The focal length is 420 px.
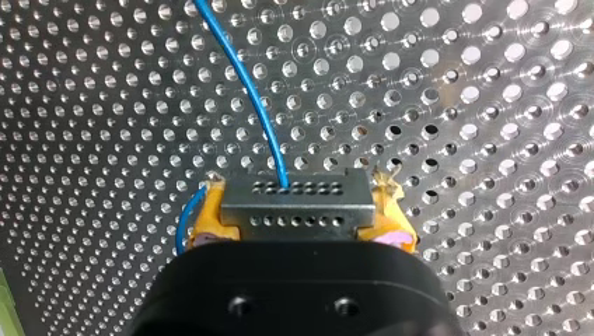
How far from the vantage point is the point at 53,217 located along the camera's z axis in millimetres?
413

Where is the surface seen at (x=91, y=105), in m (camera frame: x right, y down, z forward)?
(-0.168, -0.060, 0.344)

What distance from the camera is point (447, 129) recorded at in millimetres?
255

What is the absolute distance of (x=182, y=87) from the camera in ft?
1.011

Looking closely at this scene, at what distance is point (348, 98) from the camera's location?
269 mm

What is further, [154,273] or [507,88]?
[154,273]

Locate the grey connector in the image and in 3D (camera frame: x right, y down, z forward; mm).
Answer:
[299, 206], at (0, 8, 121)

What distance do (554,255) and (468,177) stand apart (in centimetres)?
7.1

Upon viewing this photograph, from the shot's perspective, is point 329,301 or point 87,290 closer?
point 329,301

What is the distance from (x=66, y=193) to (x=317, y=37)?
0.283 m

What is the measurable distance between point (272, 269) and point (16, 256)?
489mm

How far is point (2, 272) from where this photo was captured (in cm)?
48.5

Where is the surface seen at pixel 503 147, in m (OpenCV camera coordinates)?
(0.120, -0.019, 0.248)

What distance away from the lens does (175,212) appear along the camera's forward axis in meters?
0.357

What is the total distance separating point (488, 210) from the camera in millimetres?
265

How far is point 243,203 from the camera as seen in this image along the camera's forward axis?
12.2 centimetres

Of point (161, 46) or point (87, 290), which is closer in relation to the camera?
point (161, 46)

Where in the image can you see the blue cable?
(250, 88)

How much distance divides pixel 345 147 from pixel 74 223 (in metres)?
0.280
